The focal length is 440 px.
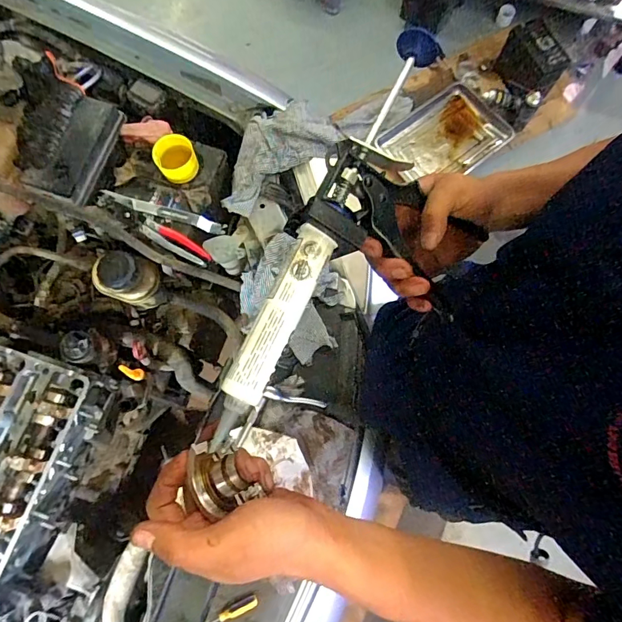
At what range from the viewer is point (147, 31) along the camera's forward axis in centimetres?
80.3

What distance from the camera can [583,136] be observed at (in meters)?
1.773

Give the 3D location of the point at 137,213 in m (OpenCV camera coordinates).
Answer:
(-0.307, -0.172, 0.782)

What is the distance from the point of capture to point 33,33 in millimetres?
817

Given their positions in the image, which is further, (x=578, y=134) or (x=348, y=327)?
(x=578, y=134)

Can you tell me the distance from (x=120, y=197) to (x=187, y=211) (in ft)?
0.411

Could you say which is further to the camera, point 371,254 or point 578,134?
point 578,134

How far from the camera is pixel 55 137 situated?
764 mm

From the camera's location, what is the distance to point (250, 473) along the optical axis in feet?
1.108

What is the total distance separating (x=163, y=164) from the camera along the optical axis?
31.79 inches

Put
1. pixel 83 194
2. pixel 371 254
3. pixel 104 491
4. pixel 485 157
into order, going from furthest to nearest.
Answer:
pixel 485 157 > pixel 104 491 > pixel 83 194 > pixel 371 254

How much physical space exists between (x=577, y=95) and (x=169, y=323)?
70.22 inches

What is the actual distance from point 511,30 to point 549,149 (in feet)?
1.539

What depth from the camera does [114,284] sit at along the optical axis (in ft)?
2.450

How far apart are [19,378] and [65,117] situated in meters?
0.466

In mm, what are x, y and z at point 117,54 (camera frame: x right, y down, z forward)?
(-360, -479, 824)

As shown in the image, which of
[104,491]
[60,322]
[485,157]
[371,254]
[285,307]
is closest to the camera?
[285,307]

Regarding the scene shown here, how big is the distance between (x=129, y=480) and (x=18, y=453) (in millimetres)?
421

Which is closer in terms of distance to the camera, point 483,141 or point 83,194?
point 83,194

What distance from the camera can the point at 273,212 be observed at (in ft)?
2.628

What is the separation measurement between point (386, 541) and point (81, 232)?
0.778 metres

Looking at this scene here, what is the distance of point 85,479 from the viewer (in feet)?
3.216

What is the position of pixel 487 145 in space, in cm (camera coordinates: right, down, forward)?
(67.9, -63.5, 169.8)
